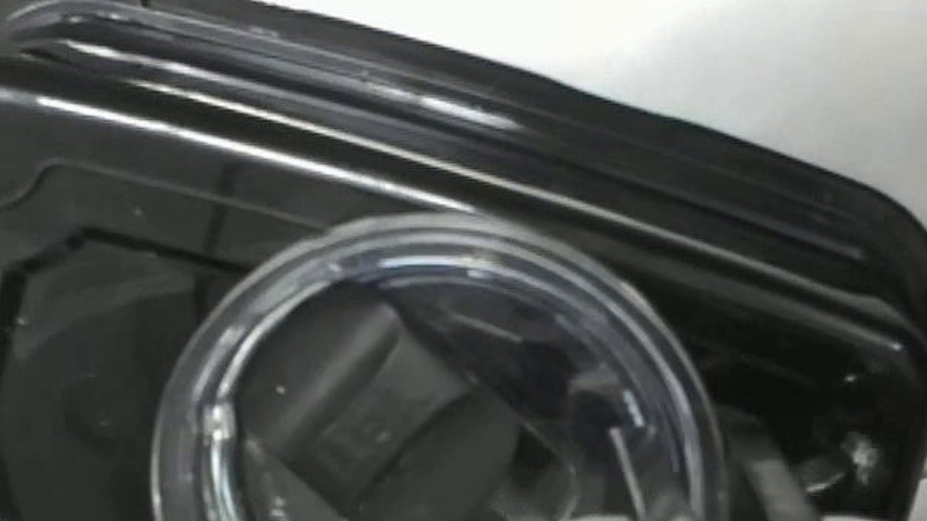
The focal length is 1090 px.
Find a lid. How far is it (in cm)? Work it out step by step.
Pixel: (435, 400)
Opposite edges: (155, 495), (668, 331)
Apparent size = sqrt((668 - 155)^2 + (495 - 331)^2) = 539 px
Actual size ≈ 9.1 cm
Distance = focal length * actual size / apparent size = 1090 * 9.1 / 539 = 18.4 cm
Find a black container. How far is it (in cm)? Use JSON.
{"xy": [165, 125], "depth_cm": 17.3}
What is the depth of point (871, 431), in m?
0.183
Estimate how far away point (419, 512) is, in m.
0.184
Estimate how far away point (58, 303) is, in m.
0.185
